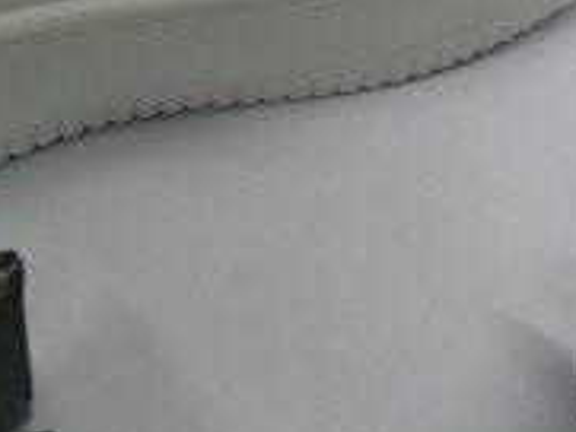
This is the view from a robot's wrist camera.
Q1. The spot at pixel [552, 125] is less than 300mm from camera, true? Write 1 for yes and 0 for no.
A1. 1

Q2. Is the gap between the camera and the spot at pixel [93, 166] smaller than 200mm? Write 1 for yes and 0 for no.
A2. 1

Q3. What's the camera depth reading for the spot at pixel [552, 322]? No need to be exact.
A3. The spot at pixel [552, 322] sits about 112mm away.

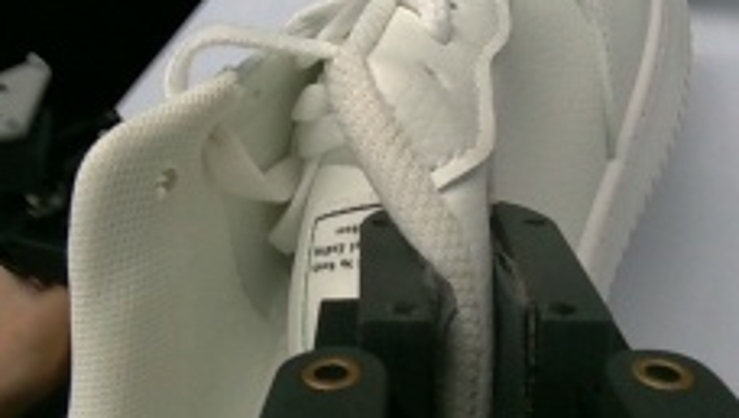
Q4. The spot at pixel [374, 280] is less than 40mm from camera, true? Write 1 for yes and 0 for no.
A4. 0

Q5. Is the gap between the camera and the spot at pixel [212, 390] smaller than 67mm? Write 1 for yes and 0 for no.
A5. 0

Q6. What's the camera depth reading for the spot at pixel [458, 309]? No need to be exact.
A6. The spot at pixel [458, 309] sits about 88mm away.

